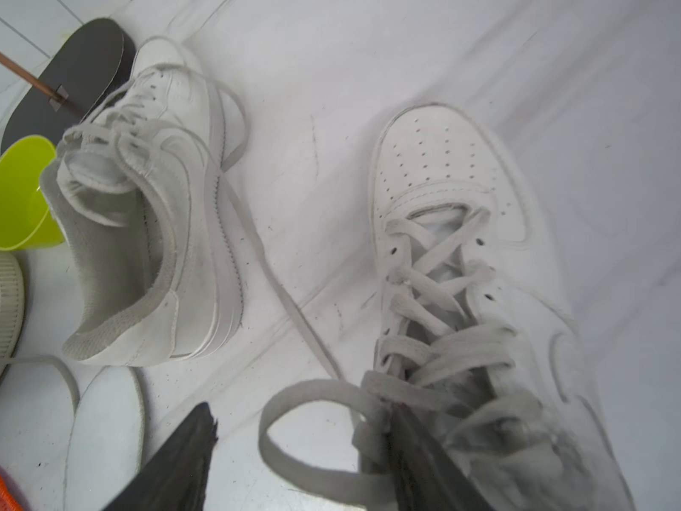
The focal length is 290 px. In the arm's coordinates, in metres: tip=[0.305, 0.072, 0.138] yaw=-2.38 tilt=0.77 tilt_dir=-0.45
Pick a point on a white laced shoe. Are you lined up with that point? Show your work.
White laced shoe: at (456, 266)
Going straight down, the gripper lands at: (356, 372)
Error right in the picture: about 0.059 m
Error up in the picture: about 0.053 m
Picture right, in the arm's axes = (cos(yaw), sin(yaw)) = (cos(-2.38), sin(-2.38)) = (-0.724, -0.690)
Picture up, in the arm's axes = (-sin(yaw), cos(yaw)) = (0.690, -0.724)
Move = error right * picture right + error up * picture up = 0.059 * (-0.724, -0.690) + 0.053 * (0.690, -0.724) = (-0.006, -0.079) m
New position = tip + move = (0.305, 0.072) + (-0.006, -0.079) = (0.299, -0.007) m
Length of the move = sqrt((-0.006)^2 + (-0.079)^2) = 0.079 m
Lined up (within 0.02 m)? 0.079 >= 0.02, so no
